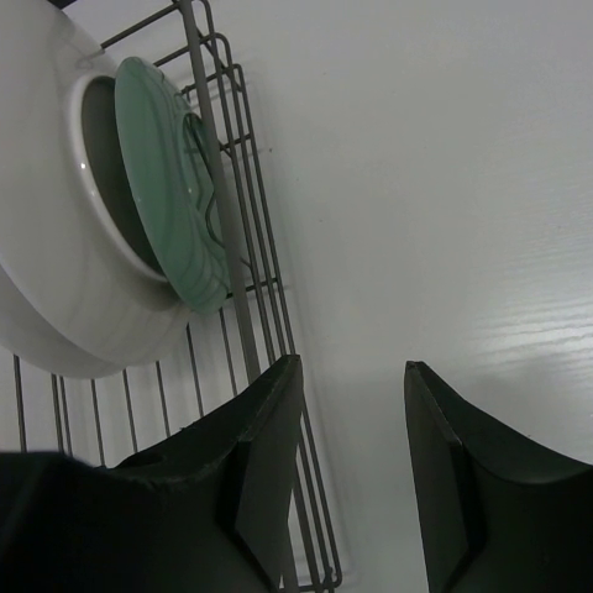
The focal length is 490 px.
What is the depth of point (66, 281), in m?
0.211
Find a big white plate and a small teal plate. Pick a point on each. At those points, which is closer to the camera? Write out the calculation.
Big white plate: pixel (16, 247), depth ≈ 19.0 cm
Small teal plate: pixel (171, 185), depth ≈ 24.2 cm
Comparison: 19.0 < 24.2
Closer to the camera: big white plate
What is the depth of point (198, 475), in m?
0.064
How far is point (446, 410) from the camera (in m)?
0.100
